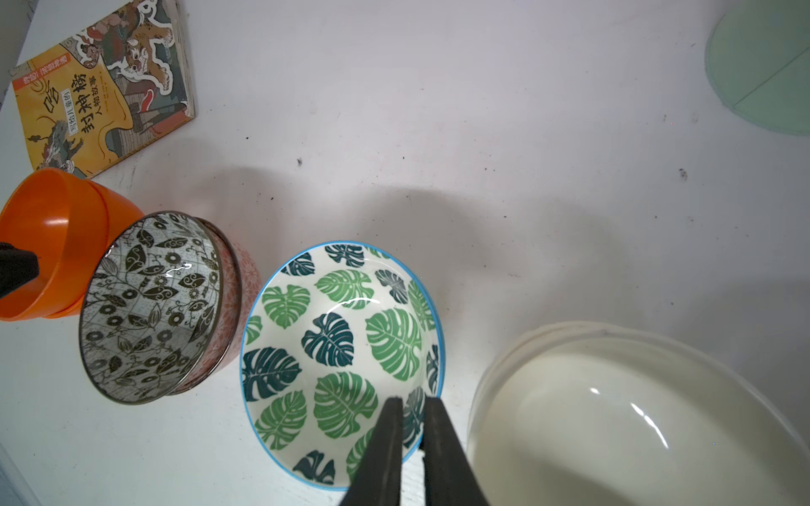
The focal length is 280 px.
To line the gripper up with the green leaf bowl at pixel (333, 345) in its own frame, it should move 55 millimetres left and 61 millimetres down.
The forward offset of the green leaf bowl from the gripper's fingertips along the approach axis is 92 millimetres.
